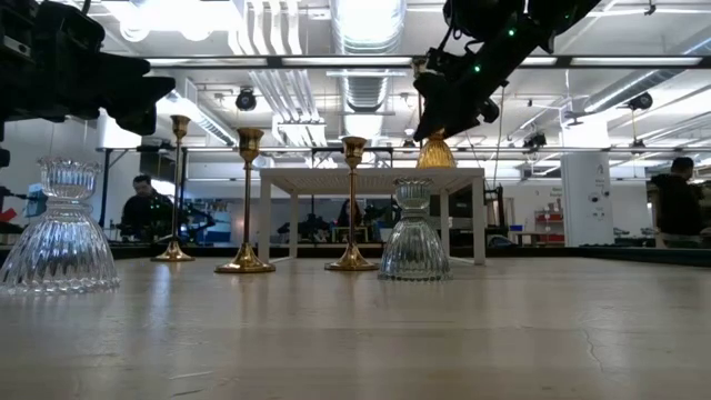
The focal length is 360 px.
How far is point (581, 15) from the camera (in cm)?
47.9
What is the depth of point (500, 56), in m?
0.480
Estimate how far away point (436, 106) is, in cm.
47.3
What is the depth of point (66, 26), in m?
0.370
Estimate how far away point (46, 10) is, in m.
0.365
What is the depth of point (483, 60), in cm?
49.2
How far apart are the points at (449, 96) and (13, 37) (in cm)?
44.7
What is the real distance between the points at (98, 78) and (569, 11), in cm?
53.4
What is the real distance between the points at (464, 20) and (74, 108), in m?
0.487
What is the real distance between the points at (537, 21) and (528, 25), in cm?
3.1
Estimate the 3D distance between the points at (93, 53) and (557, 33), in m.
0.551
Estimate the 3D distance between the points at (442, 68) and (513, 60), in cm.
9.9
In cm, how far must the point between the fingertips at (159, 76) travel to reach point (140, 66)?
2.4
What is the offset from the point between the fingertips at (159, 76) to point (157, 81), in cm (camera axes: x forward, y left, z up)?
2.2, 1.4, 0.2
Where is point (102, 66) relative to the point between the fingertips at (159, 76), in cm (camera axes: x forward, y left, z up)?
-2.8, 3.8, 0.0
